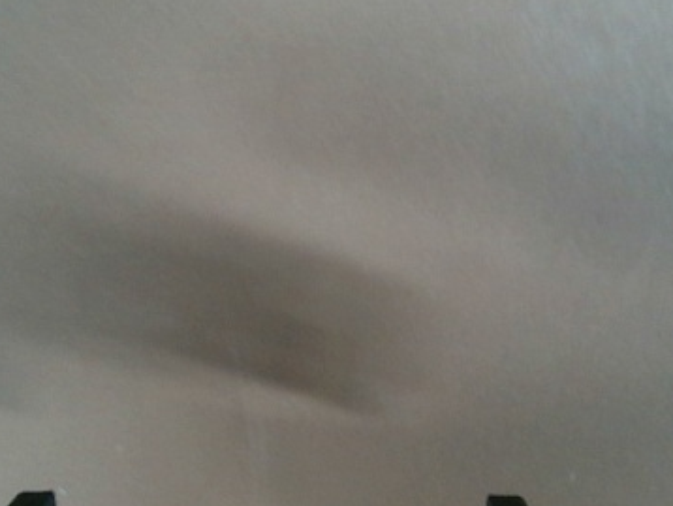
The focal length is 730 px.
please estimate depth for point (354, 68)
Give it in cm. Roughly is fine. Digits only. 16
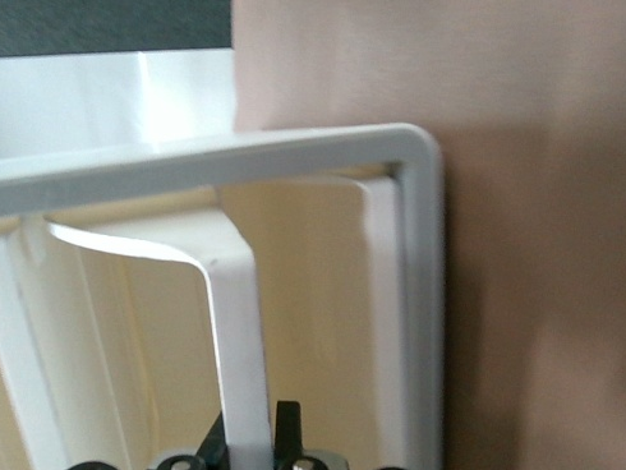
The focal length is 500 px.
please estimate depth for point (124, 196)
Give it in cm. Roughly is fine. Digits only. 15
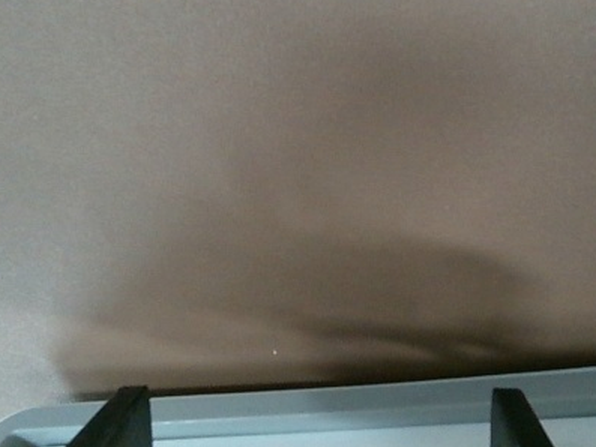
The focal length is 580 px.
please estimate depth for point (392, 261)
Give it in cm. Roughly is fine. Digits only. 17
